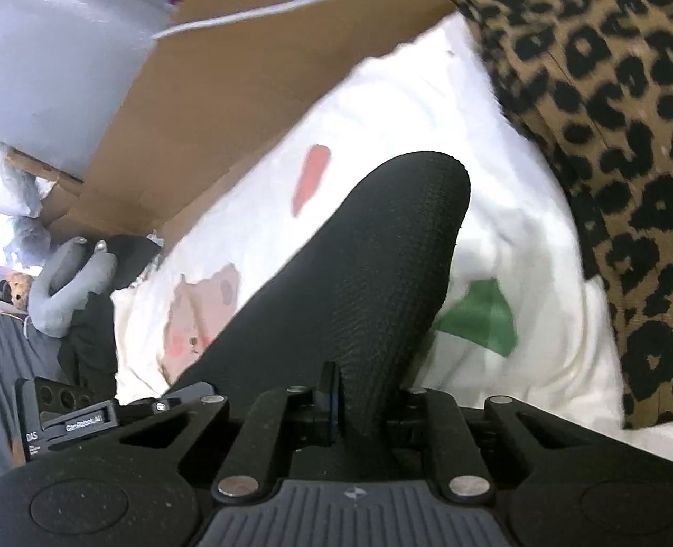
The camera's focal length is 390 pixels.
Q1. Estimate the camera's range to the spot at pixel x=203, y=253. Answer in millimeters. Just the number.
A1. 537

Q2. is the spot at pixel x=46, y=111 behind the spot at pixel x=374, y=29 depth-wise
A2. yes

Q3. Let me know the depth of the spot at pixel x=47, y=326. Answer in millimeters. Just the number.
A3. 713

